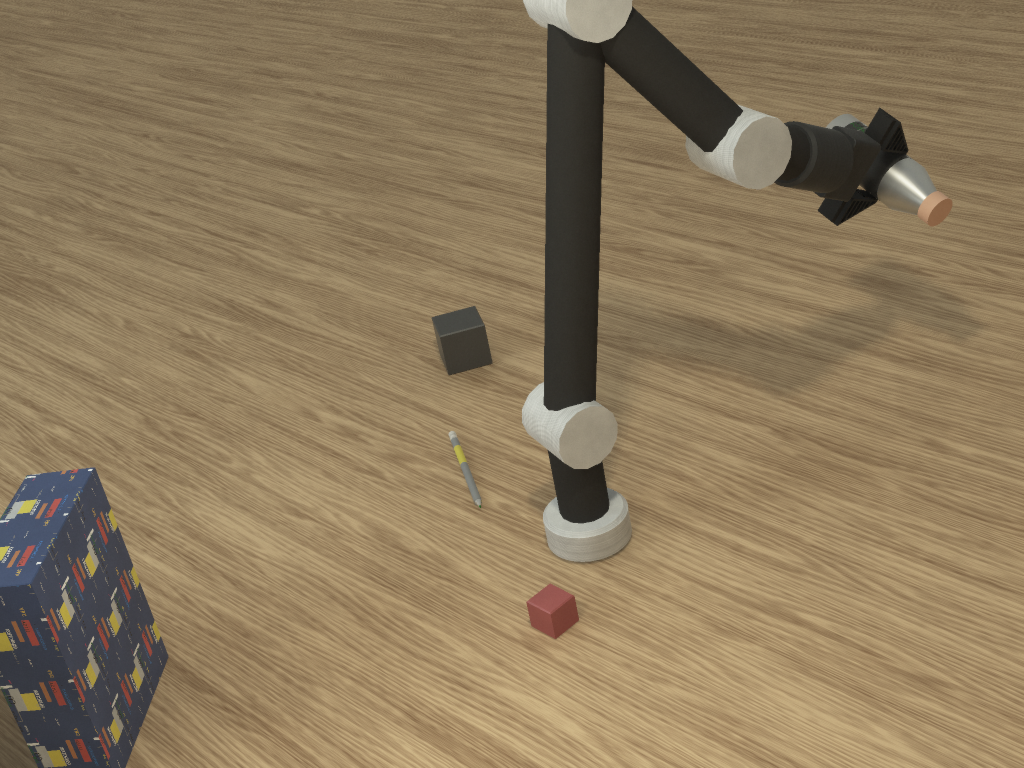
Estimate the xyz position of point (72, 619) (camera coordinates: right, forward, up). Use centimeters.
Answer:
(-34.2, 110.1, -18.3)

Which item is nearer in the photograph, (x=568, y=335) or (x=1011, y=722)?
(x=1011, y=722)

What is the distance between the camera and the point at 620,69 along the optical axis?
111.8cm

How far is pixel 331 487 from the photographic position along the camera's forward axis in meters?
1.47

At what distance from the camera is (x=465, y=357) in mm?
1625

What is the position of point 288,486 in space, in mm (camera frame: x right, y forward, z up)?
(-235, 1489, -108)

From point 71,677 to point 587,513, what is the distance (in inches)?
18.21

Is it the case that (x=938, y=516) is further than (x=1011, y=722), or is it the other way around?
(x=938, y=516)

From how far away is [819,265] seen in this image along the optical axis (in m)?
1.71

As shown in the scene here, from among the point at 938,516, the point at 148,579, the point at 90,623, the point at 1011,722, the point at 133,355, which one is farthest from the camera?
the point at 133,355

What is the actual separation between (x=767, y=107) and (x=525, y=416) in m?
1.09

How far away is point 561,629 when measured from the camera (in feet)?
3.96

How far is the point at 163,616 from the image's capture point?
1332mm

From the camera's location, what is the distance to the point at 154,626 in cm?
125.4

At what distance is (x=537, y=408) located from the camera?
1249 mm

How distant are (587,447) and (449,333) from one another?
0.41 metres

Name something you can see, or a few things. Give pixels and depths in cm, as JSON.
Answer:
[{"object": "block", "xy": [552, 611], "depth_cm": 119.4}]

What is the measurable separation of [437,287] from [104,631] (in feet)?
2.60
